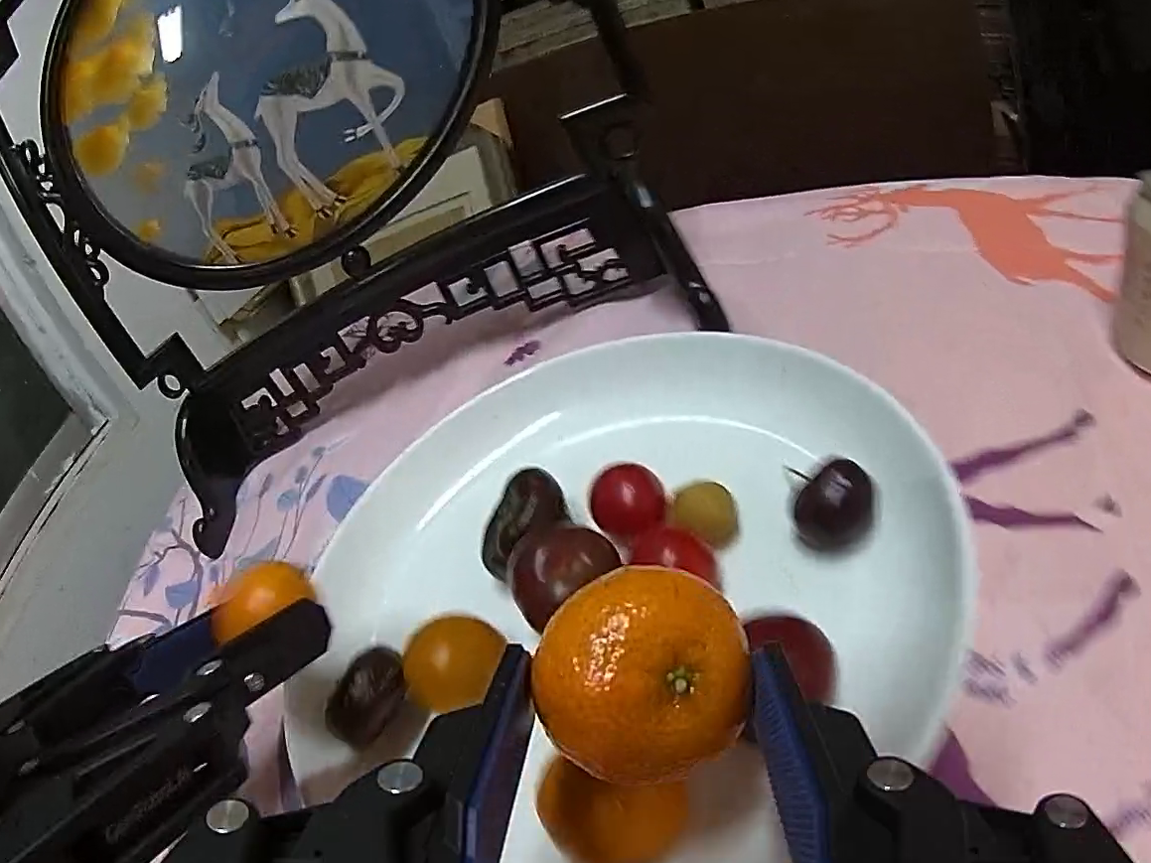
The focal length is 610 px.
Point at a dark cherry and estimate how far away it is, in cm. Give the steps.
Location: (832, 503)
Edge pixels: (828, 458), (840, 553)
Apparent span = sqrt((840 - 828)^2 + (553 - 458)^2) = 96 px
Real span ≈ 3.2 cm
Depth = focal length * real span / apparent span = 610 * 3.2 / 96 = 20.3 cm
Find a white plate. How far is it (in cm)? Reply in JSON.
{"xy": [855, 414], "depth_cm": 22.0}
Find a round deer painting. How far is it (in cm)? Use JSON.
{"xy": [269, 57], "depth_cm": 22.5}
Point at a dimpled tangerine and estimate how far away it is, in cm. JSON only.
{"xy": [640, 677], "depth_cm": 10.4}
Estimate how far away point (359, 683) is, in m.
0.192
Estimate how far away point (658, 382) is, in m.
0.278
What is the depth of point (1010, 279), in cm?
29.0
